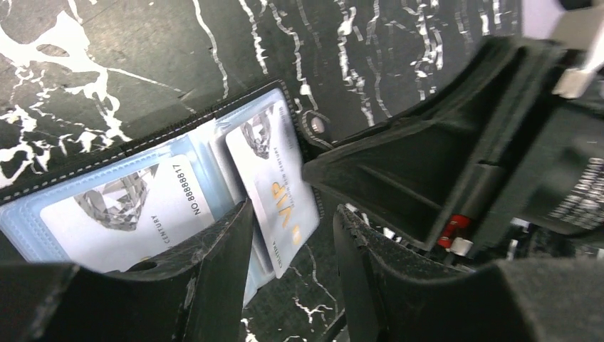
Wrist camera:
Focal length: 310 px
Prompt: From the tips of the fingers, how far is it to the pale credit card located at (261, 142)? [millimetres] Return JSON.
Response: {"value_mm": 43}

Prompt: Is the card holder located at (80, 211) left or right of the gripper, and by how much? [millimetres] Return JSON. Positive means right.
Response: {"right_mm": -82}

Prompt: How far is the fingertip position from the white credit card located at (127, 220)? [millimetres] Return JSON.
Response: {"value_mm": 72}

